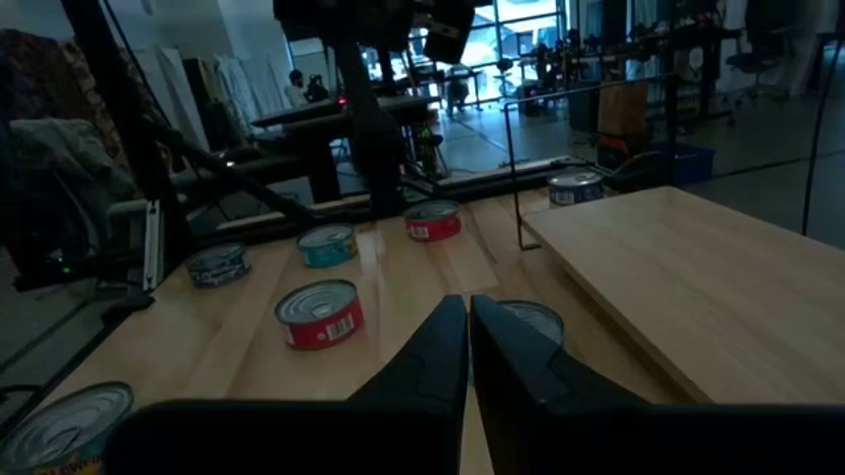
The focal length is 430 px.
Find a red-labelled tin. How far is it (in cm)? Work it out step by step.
Location: (318, 312)
Opposite edges: (284, 327), (359, 302)
Size in pixels = sqrt((359 - 284)^2 + (327 - 302)^2) = 79 px
Actual size: about 7.5 cm
Depth = focal length * actual size / size in pixels = 430 * 7.5 / 79 = 40.8 cm
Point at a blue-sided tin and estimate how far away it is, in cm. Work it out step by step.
Location: (326, 244)
Opposite edges: (302, 252), (354, 239)
Size in pixels = sqrt((354 - 302)^2 + (252 - 239)^2) = 54 px
Actual size: about 7.4 cm
Depth = focal length * actual size / size in pixels = 430 * 7.4 / 54 = 58.9 cm
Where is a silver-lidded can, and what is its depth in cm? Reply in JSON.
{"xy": [54, 443], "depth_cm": 30.6}
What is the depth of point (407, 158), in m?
0.766
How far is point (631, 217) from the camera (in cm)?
47.0
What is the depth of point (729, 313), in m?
0.292
